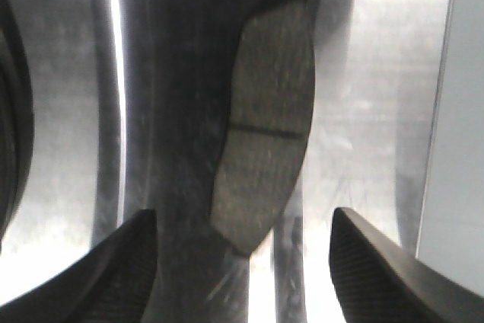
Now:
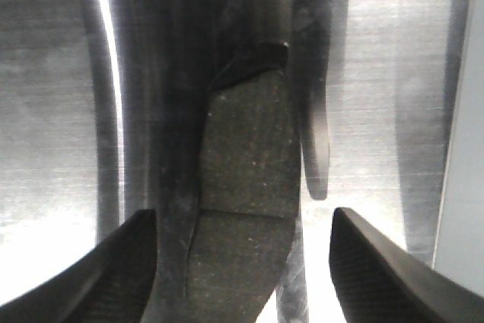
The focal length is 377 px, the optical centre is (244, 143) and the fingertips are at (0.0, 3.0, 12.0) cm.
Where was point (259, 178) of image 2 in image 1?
[280, 98]
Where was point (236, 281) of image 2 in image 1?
[255, 193]
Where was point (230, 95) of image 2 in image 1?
[260, 21]
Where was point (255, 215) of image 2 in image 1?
[274, 133]
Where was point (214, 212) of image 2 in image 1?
[240, 128]
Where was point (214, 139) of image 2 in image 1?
[246, 61]
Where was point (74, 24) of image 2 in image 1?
out of view
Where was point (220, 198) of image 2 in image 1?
[246, 115]
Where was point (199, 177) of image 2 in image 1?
[230, 95]
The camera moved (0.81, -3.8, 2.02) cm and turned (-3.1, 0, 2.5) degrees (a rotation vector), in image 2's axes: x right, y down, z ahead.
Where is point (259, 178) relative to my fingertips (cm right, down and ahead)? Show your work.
Same point in image 1: (280, 98)
Lens distortion: small
Without the rotation = (280, 98) rotated by (3.1, 0, -2.5) degrees = (278, 76)
Disparity in y = 76 − 178 = -102 px
Pixels from centre = 76 − 143 = -67 px
Depth = (focal length × move down − pixels from centre × move ahead) ÷ disparity = (377 × (-3.8) − (-67) × 2.02) ÷ (-102) = (-1432.6 − (-135.34)) ÷ (-102) = -1297.26 ÷ (-102) = 12.7 cm
Right of the camera = (x − centre x) × depth ÷ focal length = (259 − 244) × 12.7 ÷ 377 = 0.5 cm
Down from the camera = (y − centre y) × depth ÷ focal length = (178 − 143) × 12.7 ÷ 377 = 1.2 cm
Offset = (right, down, depth) − fingertips = (0.5, 1.2, 12.7) − (0.0, 3.0, 12.0) = (0.5, -1.8, 0.7) cm
If I closed now, would that point be between the fingertips? maybe
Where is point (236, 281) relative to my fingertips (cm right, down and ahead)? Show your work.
Same point in image 1: (255, 193)
Lens distortion: small
Without the rotation = (255, 193) rotated by (3.1, 0, -2.5) degrees = (257, 172)
Disparity in y = 172 − 281 = -109 px
Pixels from centre = 172 − 143 = 29 px
Depth = (focal length × move down − pixels from centre × move ahead) ÷ disparity = (377 × (-3.8) − 29 × 2.02) ÷ (-109) = (-1432.6 − 58.58) ÷ (-109) = -1491.18 ÷ (-109) = 13.7 cm
Right of the camera = (x − centre x) × depth ÷ focal length = (236 − 244) × 13.7 ÷ 377 = -0.3 cm
Down from the camera = (y − centre y) × depth ÷ focal length = (281 − 143) × 13.7 ÷ 377 = 5.0 cm
Offset = (right, down, depth) − fingertips = (-0.3, 5.0, 13.7) − (0.0, 3.0, 12.0) = (-0.3, 2.0, 1.7) cm
If I closed now, would that point be between the fingertips? no
